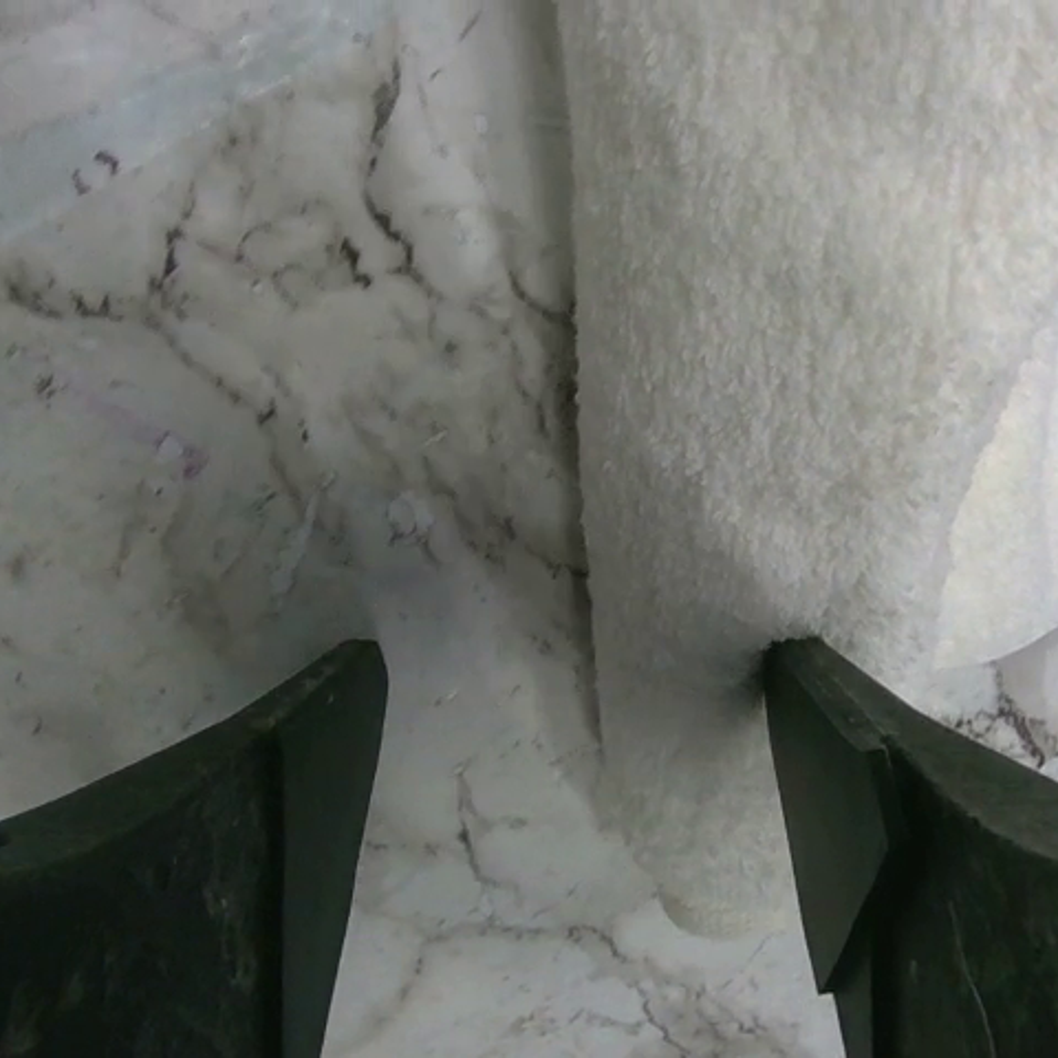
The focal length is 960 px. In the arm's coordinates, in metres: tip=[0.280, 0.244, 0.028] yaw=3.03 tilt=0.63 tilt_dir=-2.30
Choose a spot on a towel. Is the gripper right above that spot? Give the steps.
Towel: pixel (986, 236)
Going straight down, the gripper lands at: (541, 611)
Gap right in the picture ≈ 0.052 m
Gap up in the picture ≈ 0.062 m
Picture right, in the arm's axes = (cos(yaw), sin(yaw)) = (cos(3.03), sin(3.03)) = (-0.994, 0.111)
Picture up, in the arm's axes = (-sin(yaw), cos(yaw)) = (-0.111, -0.994)
Move = gap right × picture right + gap up × picture up = 0.052 × (-0.994, 0.111) + 0.062 × (-0.111, -0.994) = (-0.059, -0.056) m
Goal = tip + move = (0.280, 0.244) + (-0.059, -0.056) = (0.221, 0.188) m
Length of the move = √((-0.059)² + (-0.056)²) = 0.081 m
Lined up (within 0.02 m)? 0.081 ≥ 0.02, so no
